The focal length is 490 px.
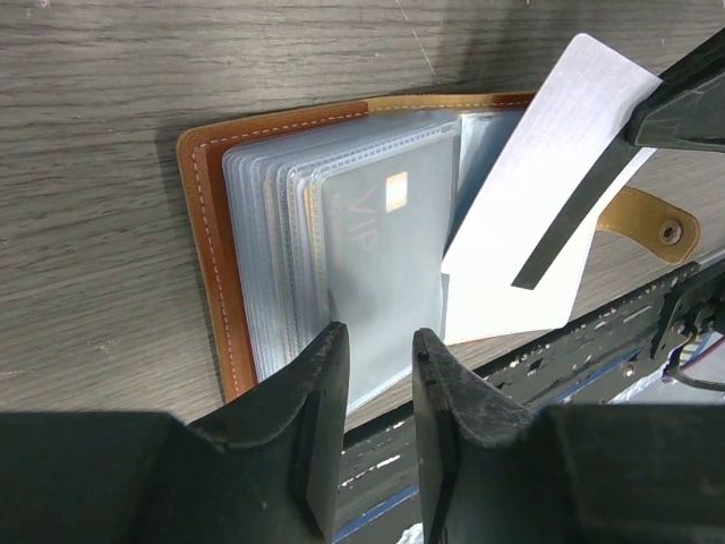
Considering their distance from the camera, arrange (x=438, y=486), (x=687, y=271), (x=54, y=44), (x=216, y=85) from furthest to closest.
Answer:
(x=687, y=271), (x=216, y=85), (x=54, y=44), (x=438, y=486)

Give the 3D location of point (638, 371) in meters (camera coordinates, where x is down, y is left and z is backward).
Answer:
(0.083, -0.232, -0.399)

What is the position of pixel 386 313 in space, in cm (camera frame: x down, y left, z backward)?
(1.4, -0.8, -16.1)

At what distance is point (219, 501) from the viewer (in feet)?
0.151

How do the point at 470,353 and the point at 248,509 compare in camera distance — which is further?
the point at 470,353

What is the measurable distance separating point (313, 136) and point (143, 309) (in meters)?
0.068

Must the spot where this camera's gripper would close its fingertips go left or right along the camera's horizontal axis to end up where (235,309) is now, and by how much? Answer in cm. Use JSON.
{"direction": "left", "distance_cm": 4.2}

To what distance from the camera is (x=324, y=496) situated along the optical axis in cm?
9.5

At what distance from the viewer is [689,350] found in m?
0.438

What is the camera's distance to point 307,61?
0.436 ft

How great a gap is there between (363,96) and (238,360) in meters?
0.090

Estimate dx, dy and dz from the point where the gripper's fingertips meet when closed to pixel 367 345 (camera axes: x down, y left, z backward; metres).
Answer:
(0.005, 0.003, -0.012)

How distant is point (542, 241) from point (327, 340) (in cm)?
9.5

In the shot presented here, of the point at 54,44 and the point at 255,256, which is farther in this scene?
the point at 255,256

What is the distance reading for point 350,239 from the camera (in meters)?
0.136

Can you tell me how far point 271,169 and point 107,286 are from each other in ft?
0.180

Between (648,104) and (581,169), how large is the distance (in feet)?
0.087

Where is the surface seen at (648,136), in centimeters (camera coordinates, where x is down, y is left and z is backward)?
(-4.2, -9.0, -14.9)

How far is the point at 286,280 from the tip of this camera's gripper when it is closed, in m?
0.034

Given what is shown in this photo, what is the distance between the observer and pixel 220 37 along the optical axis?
11.9cm

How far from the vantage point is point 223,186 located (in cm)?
12.7

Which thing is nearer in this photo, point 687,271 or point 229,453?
point 229,453

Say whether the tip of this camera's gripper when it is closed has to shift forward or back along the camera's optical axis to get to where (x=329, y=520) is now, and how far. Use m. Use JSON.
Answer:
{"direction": "back", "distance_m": 0.048}

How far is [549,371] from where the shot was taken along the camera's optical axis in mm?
311

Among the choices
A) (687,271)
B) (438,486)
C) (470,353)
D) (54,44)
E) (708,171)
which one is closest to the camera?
(438,486)

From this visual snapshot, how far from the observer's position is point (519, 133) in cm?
14.8

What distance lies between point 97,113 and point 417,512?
0.264m
